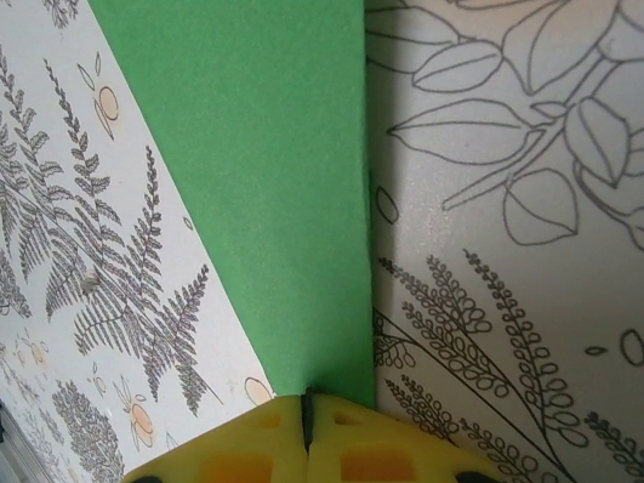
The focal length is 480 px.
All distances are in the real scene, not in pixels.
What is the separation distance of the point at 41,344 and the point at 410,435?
6.92 inches

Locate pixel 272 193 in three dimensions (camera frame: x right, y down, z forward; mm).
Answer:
(-8, -8, 78)

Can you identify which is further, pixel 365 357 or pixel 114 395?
pixel 114 395

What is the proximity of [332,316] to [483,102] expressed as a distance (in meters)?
0.041

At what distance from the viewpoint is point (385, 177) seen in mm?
68

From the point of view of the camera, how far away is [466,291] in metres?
0.066

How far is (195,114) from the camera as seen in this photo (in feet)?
0.271

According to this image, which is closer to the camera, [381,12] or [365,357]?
[381,12]

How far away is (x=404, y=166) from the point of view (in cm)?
6.6

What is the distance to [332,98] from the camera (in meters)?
0.067

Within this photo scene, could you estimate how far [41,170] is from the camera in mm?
137

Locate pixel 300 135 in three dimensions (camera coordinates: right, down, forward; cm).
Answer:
(-0.3, -1.6, 7.1)

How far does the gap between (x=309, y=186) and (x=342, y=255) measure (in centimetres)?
1.2

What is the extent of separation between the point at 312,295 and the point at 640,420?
0.048m

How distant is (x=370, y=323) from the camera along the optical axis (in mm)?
78

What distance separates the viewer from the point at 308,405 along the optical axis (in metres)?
0.083

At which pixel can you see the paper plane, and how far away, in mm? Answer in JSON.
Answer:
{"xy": [263, 130], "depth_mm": 74}

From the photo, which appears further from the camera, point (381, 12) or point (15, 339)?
point (15, 339)
